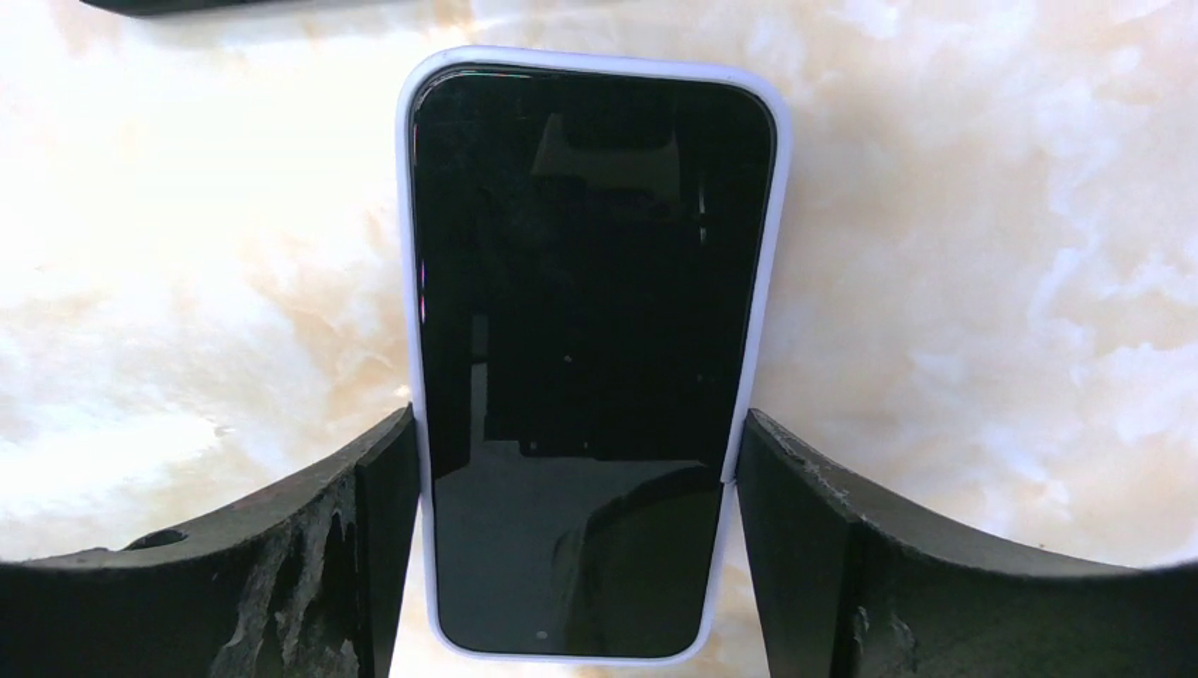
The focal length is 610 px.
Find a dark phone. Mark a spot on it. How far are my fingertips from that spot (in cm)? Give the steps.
Where the fingertips would meet: pixel (583, 427), depth ≈ 14.9 cm
Dark phone: pixel (592, 175), depth ≈ 11.5 cm
Forward = object depth - fingertip depth = 11.5 - 14.9 = -3.4 cm
Right of the fingertips ≈ 0.3 cm
Down from the fingertips ≈ -5.2 cm
Total distance = sqrt(forward^2 + right^2 + down^2) = sqrt((-3.4)^2 + 0.3^2 + (-5.2)^2) = 6.2 cm
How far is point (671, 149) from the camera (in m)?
0.113
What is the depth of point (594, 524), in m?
0.145
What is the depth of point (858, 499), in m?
0.092
